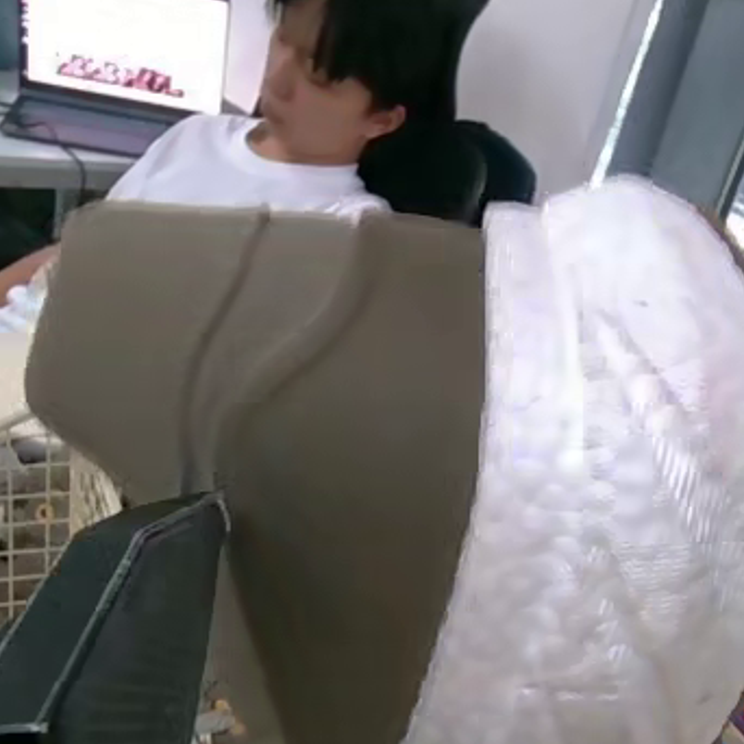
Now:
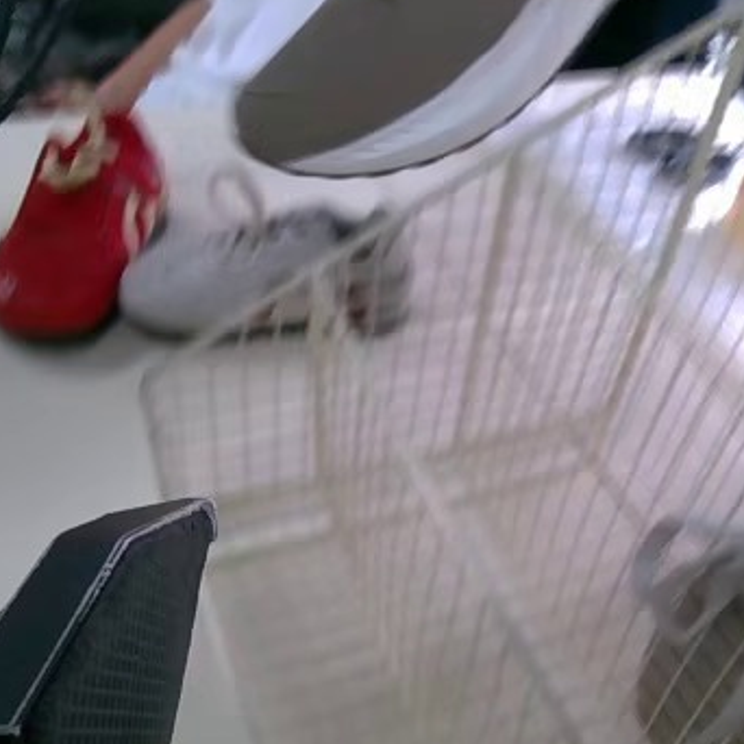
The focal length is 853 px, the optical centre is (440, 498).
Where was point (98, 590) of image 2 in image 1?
on the gripper
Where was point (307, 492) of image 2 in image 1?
out of view
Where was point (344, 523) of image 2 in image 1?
out of view
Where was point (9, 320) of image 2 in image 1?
out of view
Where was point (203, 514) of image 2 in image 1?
on the gripper
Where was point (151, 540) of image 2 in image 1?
on the gripper
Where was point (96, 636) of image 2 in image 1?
on the gripper
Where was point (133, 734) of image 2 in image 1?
on the gripper
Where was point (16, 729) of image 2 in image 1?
on the gripper
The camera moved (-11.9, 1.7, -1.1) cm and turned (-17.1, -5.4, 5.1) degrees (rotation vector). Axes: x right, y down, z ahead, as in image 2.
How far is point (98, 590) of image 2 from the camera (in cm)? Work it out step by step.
In image 1: it moves with the camera, so can't triangulate
Depth ≈ 7.0 cm
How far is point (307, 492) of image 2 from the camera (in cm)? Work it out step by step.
In image 1: out of view, so can't triangulate
Depth ≈ 40.6 cm
